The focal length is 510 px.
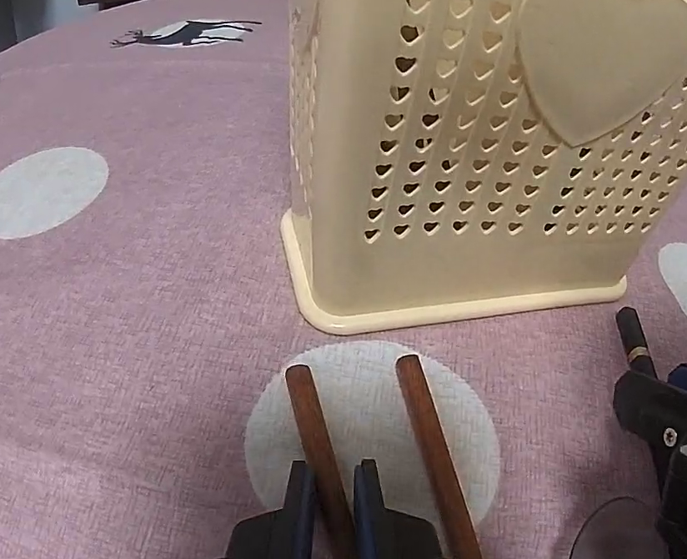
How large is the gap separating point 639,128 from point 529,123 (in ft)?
0.123

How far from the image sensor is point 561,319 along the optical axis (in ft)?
0.567

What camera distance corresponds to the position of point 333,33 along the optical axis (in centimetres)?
9.4

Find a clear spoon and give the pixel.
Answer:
(617, 546)

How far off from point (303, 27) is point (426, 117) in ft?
0.123

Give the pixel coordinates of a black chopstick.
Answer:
[633,345]

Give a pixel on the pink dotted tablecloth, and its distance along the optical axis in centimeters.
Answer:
(41, 370), 13.8 centimeters

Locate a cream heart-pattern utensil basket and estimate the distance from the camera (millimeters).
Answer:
[499,119], 115 millimeters

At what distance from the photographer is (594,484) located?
128 millimetres

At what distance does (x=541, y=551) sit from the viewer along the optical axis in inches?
4.48

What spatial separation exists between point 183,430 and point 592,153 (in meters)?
0.135

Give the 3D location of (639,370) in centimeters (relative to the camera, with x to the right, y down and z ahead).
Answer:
(10.3, 2.8, 15.5)

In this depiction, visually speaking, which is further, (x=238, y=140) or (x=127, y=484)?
(x=238, y=140)

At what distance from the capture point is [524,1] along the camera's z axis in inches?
3.48

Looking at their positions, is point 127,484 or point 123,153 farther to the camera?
point 123,153

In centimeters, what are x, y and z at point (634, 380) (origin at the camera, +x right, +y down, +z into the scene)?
(8.9, 2.8, 13.6)

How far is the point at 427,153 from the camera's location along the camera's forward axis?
0.118 metres

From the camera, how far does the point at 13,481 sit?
0.367 feet

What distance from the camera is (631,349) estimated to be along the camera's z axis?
0.163 metres

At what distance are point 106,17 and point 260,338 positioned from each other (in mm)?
391

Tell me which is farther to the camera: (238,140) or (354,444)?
(238,140)
